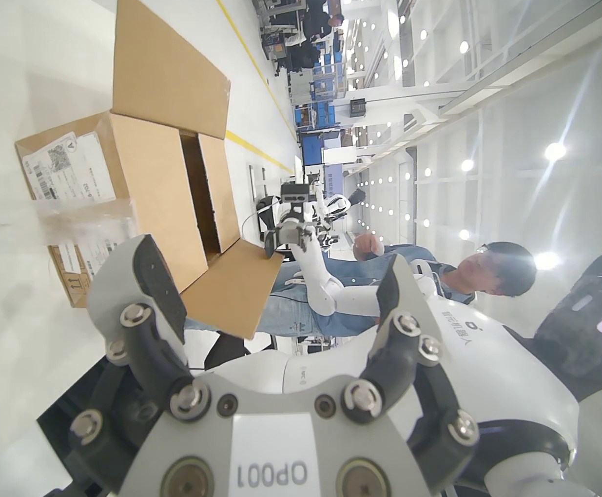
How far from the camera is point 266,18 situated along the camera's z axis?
3.511 m

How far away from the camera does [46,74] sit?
263 millimetres

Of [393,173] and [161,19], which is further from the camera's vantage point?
[393,173]

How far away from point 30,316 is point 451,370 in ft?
1.885

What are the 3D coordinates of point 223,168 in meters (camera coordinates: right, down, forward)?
(-0.166, -0.171, 0.485)

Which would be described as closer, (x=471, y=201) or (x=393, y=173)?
(x=471, y=201)

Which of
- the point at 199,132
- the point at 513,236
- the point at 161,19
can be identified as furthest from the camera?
the point at 513,236

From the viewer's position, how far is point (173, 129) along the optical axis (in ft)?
1.047

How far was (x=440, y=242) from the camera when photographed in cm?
523.2

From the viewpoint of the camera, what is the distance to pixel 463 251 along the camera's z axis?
4.502 m

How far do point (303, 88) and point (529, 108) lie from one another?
454.1cm

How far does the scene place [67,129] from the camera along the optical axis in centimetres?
21.8

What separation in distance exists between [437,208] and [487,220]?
1.479 m

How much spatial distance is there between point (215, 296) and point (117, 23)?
13.86 inches

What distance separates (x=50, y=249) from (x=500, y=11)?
569.6 cm

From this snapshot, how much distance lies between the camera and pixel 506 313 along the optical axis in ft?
10.533

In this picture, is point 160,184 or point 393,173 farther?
point 393,173

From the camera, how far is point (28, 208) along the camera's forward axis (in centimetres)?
25.4

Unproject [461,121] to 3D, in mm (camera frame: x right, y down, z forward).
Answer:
(3139, -2475, 4560)

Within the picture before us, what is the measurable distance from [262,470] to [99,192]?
1.038ft

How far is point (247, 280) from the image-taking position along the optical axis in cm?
44.0

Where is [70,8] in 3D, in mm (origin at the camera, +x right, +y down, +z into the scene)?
(-365, -386, 279)

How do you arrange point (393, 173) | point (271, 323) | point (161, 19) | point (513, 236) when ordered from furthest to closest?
point (393, 173)
point (513, 236)
point (271, 323)
point (161, 19)
